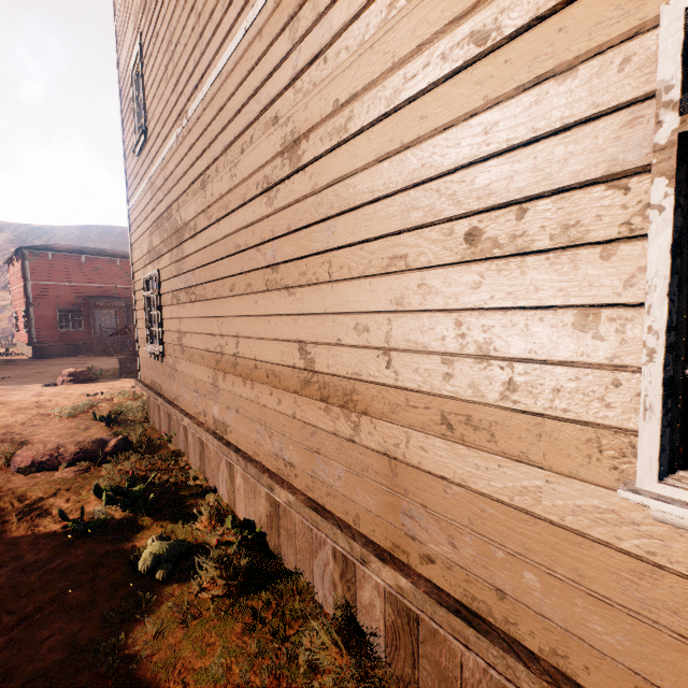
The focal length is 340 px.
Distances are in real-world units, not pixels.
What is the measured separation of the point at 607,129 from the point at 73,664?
4363 mm

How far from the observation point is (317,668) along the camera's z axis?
2.42m

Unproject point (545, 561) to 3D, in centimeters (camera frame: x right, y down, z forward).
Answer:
(82, 88, 140)

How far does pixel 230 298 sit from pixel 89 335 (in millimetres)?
26768

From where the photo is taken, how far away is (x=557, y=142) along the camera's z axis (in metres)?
1.27

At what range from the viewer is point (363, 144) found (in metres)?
2.03

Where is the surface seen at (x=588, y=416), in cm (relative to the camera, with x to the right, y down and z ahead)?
(88, 26, 124)

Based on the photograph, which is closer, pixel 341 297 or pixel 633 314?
pixel 633 314

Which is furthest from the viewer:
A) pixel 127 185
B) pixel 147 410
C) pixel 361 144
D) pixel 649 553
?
pixel 147 410

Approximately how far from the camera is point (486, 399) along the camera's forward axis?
154 cm

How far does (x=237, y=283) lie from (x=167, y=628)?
3.03 metres

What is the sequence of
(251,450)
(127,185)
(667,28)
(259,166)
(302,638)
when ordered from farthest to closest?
1. (127,185)
2. (251,450)
3. (259,166)
4. (302,638)
5. (667,28)

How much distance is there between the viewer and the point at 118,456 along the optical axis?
5836 millimetres

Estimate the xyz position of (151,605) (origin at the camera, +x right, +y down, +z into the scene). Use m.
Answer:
(-1.67, 2.26, 2.97)

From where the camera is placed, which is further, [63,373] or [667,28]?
[63,373]

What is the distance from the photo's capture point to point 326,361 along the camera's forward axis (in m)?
2.46

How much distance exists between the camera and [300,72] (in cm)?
246

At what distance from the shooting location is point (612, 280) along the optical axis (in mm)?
1169

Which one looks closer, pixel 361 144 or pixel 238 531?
pixel 361 144

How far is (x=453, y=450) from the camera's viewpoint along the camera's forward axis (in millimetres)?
1708

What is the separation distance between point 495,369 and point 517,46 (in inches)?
50.9

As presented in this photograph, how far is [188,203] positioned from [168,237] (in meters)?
1.14

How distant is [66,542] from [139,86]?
7777 mm
